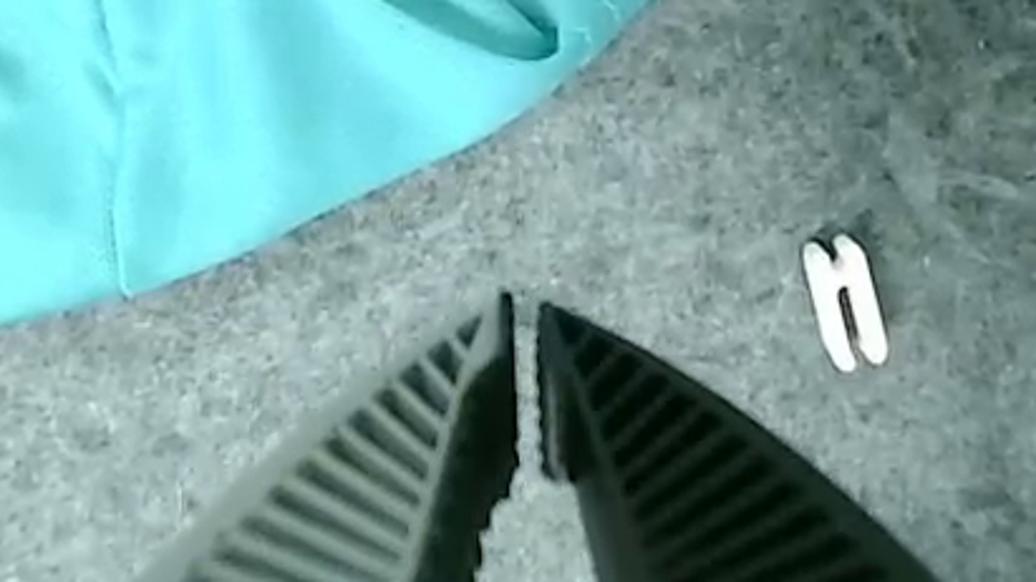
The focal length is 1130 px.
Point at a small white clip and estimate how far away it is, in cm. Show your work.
Pixel: (838, 275)
Edge pixels: (832, 244), (858, 355)
Span in pixels = √((858 − 832)² + (355 − 244)²) = 114 px
Physical span ≈ 1.9 cm
Distance = focal length × physical span ÷ span in pixels = 1130 × 1.9 ÷ 114 = 18.8 cm
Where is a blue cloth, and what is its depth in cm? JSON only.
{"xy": [124, 28], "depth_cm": 17.6}
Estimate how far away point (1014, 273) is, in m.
0.184
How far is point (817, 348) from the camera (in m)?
0.188
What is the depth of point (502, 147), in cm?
18.9
